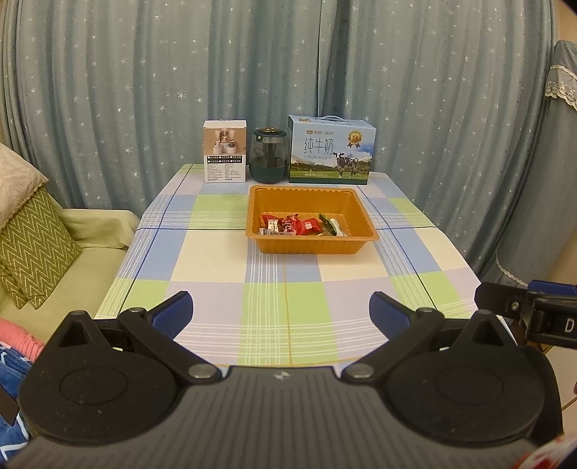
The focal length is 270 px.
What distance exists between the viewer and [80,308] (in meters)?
0.719

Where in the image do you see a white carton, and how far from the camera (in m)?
[225,152], 0.793 m

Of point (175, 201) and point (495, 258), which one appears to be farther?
point (495, 258)

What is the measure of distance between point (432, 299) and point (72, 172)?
1.468 metres

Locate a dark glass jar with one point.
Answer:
(269, 155)

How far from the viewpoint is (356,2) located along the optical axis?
0.669 meters

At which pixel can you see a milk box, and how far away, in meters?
(331, 149), 0.822 meters

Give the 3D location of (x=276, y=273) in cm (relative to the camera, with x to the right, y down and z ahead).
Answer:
(-1.0, 8.9, 52.4)

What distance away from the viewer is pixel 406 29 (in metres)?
0.740

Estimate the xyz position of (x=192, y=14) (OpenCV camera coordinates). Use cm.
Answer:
(-31.8, -75.8, 69.4)

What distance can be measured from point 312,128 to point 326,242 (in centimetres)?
41.0

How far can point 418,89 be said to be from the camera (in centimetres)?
88.4

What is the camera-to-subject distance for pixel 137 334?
2.87 inches

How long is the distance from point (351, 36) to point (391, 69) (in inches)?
8.37

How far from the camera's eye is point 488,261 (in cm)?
133.7

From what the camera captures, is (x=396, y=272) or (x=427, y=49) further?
(x=427, y=49)

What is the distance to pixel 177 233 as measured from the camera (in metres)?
0.605

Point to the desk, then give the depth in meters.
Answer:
[284,288], 0.489 meters

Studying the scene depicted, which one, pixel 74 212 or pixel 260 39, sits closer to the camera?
pixel 260 39

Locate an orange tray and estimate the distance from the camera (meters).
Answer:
(364, 216), 0.597 meters

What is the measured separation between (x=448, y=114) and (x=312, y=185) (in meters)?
0.765

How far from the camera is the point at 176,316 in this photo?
0.115 meters
